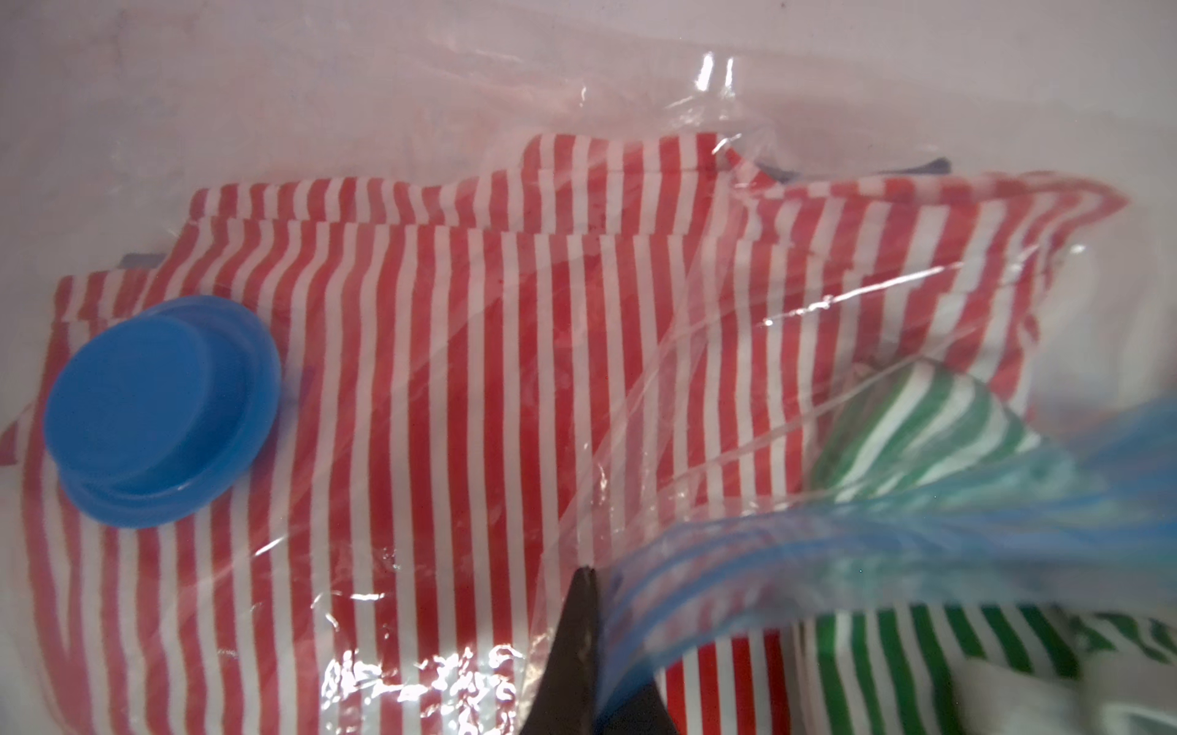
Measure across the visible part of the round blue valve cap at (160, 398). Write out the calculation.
Physical size ≈ 5.2 cm
Opposite edges: (124, 321), (210, 502)
Apparent size = √((210 - 124)² + (502 - 321)²) = 200 px
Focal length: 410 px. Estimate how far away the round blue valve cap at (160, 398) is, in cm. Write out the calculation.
Distance from the camera = focal length × physical size / apparent size = 410 × 5.2 / 200 = 10.7 cm
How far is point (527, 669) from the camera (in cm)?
13.0
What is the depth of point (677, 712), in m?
0.12
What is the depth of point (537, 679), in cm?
12.8
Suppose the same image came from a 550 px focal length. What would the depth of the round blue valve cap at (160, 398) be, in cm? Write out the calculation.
Distance from the camera = focal length × physical size / apparent size = 550 × 5.2 / 200 = 14.3 cm
